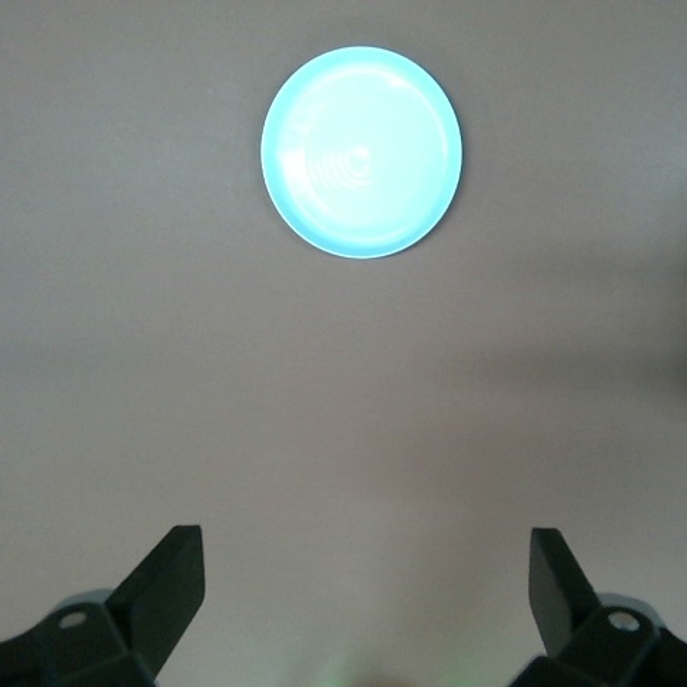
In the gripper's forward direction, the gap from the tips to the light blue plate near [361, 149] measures 37.7cm.
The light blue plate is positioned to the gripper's left.
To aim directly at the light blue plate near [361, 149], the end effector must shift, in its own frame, up.
